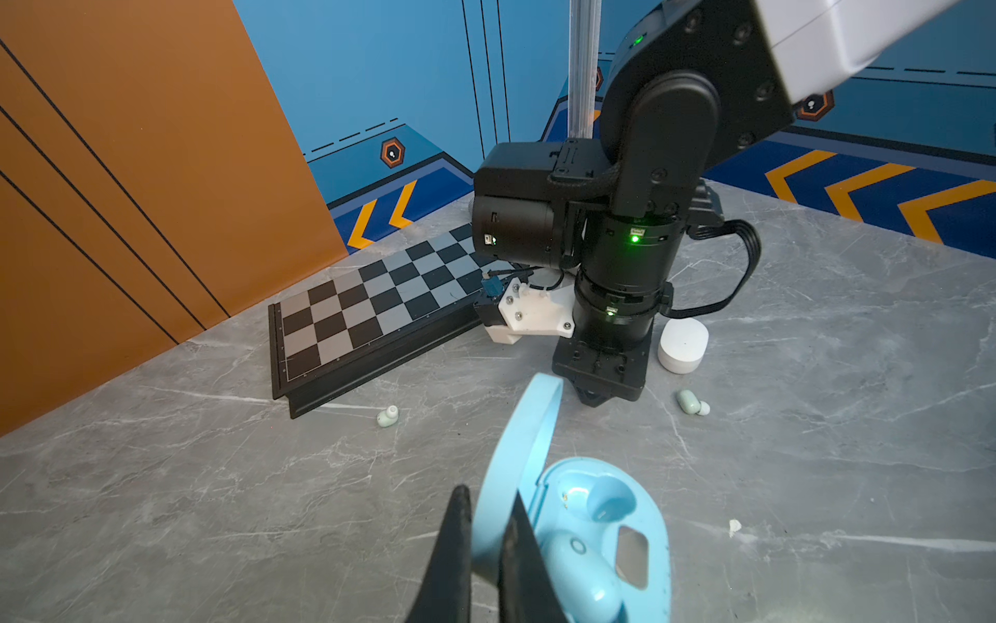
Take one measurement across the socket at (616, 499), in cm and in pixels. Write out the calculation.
Real size ≈ 1.5 cm
Edges: (587, 499), (635, 499)
Size in pixels = 635 − 587 = 48 px
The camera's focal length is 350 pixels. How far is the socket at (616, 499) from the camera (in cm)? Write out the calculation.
Depth = focal length × real size ÷ size in pixels = 350 × 1.5 ÷ 48 = 10.9 cm
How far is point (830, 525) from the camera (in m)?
0.255
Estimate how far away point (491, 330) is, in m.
0.319
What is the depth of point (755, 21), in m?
0.123
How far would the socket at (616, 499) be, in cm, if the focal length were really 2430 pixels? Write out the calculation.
Depth = focal length × real size ÷ size in pixels = 2430 × 1.5 ÷ 48 = 75.9 cm
